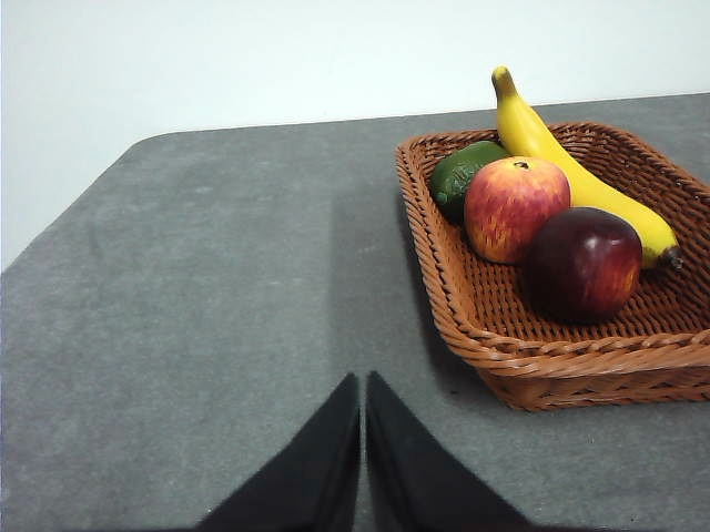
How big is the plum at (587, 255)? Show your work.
Physical size ≈ 6.6 cm
Edge pixels: (551, 317), (612, 215)
Apparent size = √((612 - 551)² + (317 - 215)²) = 119 px
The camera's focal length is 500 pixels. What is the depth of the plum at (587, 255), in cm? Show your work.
Distance from the camera = focal length · physical size / apparent size = 500 · 6.6 / 119 = 27.7 cm
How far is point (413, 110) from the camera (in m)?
0.71
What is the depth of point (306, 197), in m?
0.50
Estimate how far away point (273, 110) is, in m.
0.69
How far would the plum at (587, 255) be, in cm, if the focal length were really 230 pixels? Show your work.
Distance from the camera = focal length · physical size / apparent size = 230 · 6.6 / 119 = 12.8 cm
